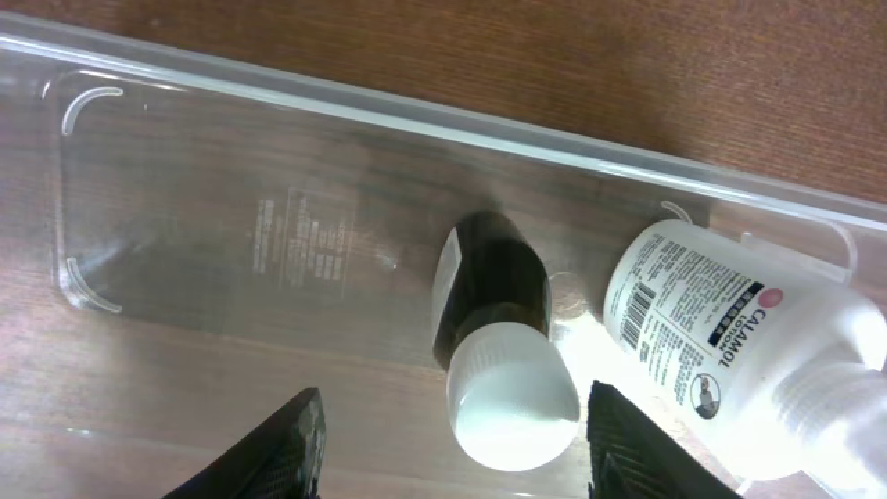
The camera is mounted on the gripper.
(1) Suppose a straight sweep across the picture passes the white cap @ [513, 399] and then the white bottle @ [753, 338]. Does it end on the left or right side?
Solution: right
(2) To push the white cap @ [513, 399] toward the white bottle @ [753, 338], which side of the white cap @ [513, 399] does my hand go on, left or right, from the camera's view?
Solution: left
